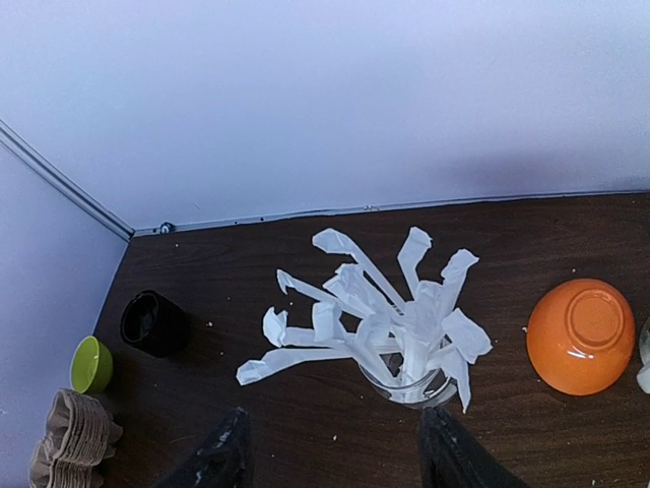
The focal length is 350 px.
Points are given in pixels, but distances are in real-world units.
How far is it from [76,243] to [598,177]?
0.960m

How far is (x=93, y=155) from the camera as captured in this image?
20.15 inches

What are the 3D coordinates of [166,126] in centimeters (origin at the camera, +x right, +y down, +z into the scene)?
(-22.6, -15.8, 42.3)

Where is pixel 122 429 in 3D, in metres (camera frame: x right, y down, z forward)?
(-0.339, 0.308, 0.434)

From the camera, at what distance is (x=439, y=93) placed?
303mm

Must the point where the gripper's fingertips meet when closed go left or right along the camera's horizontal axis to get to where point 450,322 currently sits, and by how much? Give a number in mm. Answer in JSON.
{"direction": "right", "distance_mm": 53}

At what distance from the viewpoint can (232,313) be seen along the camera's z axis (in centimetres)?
47.0

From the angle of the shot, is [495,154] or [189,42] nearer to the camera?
[189,42]

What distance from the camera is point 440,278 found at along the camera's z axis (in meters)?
0.372

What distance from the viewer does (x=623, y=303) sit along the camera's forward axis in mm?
224

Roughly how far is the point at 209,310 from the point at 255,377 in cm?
37.5

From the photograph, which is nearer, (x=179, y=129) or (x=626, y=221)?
(x=626, y=221)

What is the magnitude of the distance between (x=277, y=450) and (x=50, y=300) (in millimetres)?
605

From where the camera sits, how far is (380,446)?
0.300 metres

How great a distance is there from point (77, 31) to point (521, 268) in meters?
0.591

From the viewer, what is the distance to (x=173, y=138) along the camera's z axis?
442 millimetres

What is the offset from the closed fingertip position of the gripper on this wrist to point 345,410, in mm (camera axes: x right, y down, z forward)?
(15, 124, 244)

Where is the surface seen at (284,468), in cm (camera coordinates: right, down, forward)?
(-5.0, 25.1, 32.3)

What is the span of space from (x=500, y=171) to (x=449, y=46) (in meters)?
0.170

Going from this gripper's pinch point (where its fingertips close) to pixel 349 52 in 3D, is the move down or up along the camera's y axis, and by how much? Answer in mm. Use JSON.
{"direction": "up", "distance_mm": 229}

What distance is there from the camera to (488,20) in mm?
225

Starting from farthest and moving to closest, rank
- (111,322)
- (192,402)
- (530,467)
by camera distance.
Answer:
(111,322), (192,402), (530,467)

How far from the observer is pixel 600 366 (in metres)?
0.217

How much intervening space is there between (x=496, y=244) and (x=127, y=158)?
0.567m

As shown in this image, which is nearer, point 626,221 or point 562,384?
point 562,384

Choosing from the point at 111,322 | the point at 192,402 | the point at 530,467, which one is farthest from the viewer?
the point at 111,322

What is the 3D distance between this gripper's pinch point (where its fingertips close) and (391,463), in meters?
0.260
